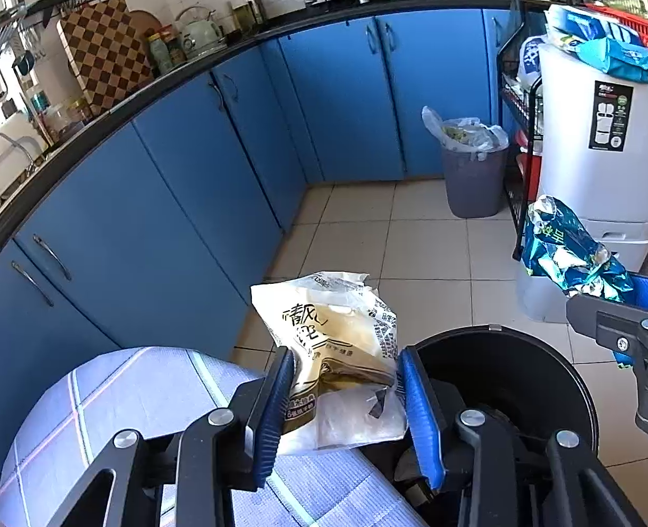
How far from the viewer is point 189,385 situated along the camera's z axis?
0.242 m

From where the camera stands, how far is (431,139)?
119.5 cm

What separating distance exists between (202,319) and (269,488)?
0.749 m

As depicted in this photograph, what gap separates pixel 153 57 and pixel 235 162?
0.797m

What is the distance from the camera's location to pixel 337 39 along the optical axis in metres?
0.979

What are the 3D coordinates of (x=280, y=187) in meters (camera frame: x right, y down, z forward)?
(-0.173, -0.302, 1.266)

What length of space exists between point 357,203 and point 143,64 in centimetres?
108.9

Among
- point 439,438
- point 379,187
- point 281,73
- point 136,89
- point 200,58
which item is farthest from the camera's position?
point 379,187

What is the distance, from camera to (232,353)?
0.991 m

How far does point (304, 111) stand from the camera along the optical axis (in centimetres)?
124.0

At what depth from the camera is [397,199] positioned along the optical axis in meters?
1.332

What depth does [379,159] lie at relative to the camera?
1330 mm

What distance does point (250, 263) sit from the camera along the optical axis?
1086 mm

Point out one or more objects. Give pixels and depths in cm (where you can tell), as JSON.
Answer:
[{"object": "white tall container", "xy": [616, 150]}, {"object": "plastic liner", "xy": [490, 139], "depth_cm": 92.1}, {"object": "blue wrapper", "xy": [567, 252], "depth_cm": 11.1}, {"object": "black round bin", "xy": [547, 358], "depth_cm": 23.6}, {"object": "lilac checked cloth", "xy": [146, 416], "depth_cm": 23.0}]

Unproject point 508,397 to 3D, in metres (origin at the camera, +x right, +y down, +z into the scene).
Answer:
(0.223, 0.161, 0.326)

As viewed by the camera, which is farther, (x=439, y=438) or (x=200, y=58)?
(x=200, y=58)

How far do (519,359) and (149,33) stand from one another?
5.564 ft

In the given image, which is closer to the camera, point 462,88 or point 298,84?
point 462,88
